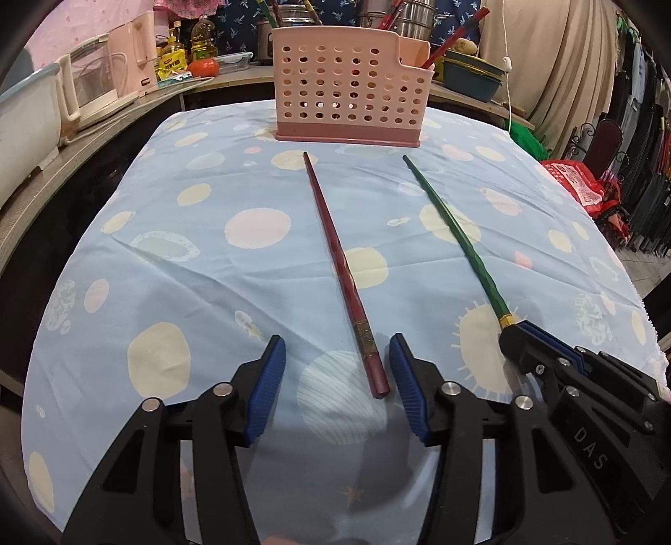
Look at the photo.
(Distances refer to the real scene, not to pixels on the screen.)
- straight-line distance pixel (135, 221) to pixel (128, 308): 10.1 centimeters.
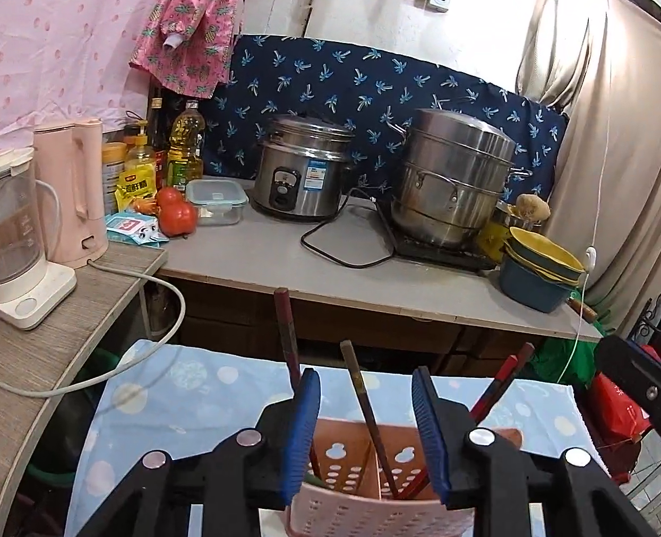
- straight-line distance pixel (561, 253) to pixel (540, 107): 57.7 centimeters.
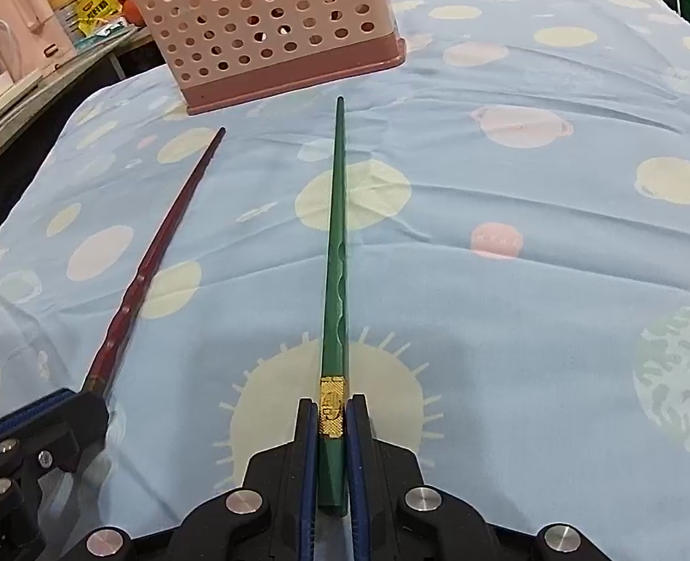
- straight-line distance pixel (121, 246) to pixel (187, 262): 6.2 centimeters.
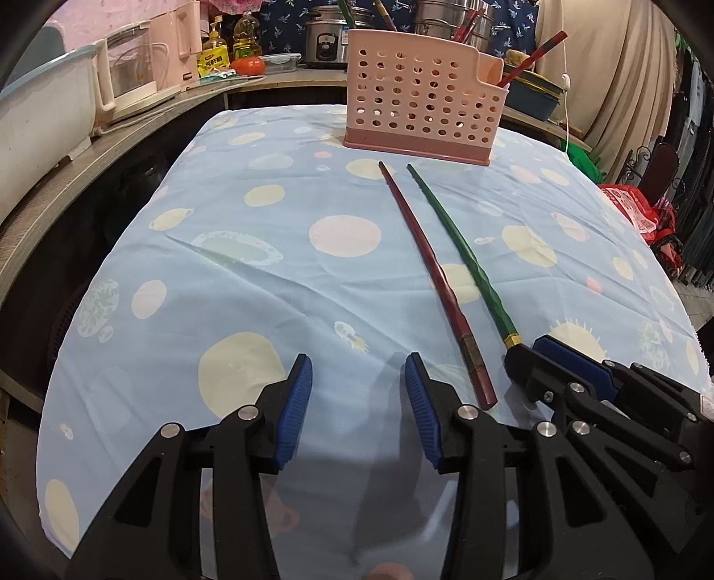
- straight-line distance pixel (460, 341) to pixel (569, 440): 8.4 centimeters.
